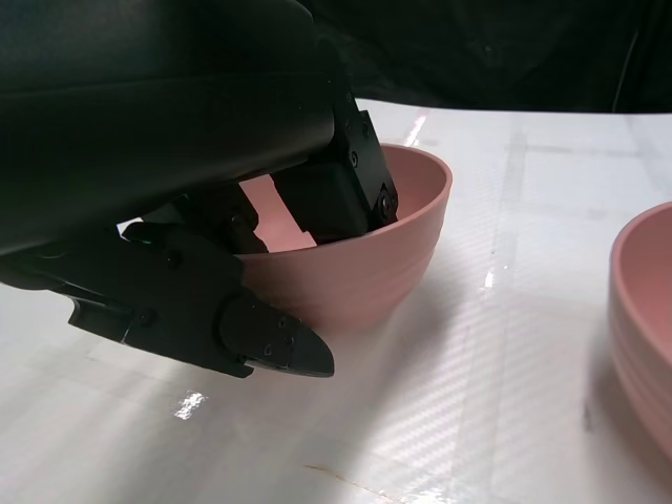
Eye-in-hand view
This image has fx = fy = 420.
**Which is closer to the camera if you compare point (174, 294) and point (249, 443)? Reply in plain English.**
Point (174, 294) is nearer the lens.

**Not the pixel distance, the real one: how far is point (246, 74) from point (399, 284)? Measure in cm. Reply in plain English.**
I get 9.6 centimetres.

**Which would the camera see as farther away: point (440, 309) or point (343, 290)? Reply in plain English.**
Point (440, 309), it's more distant.

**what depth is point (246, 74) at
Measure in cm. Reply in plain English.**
Its depth is about 7.6 centimetres.

